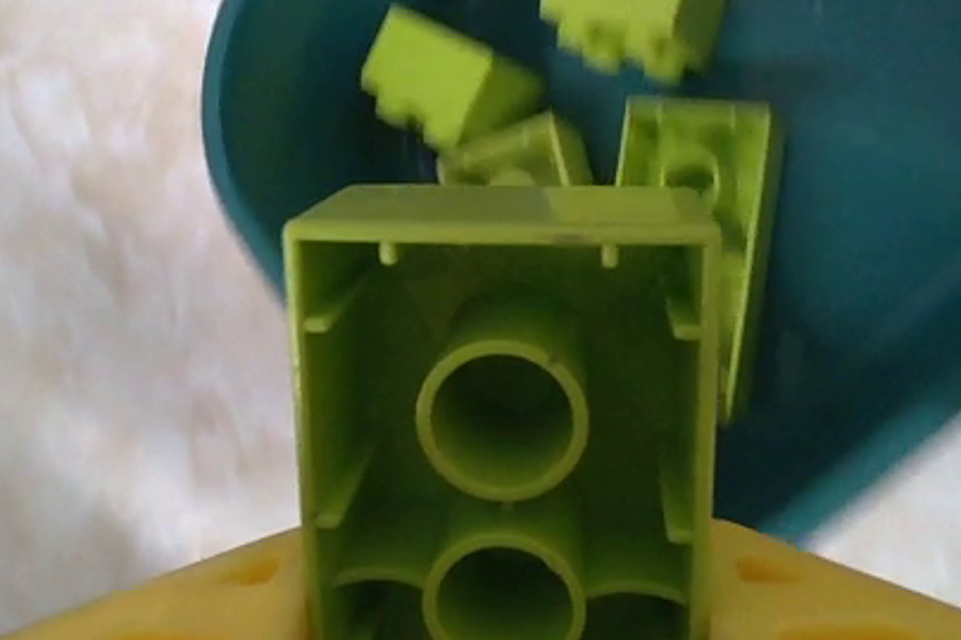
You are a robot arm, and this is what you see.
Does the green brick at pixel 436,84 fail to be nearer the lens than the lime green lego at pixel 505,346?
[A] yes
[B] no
A
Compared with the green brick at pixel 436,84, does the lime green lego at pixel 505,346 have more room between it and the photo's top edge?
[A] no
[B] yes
B
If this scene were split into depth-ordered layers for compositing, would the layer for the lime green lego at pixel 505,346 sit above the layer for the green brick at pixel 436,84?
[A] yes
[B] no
A
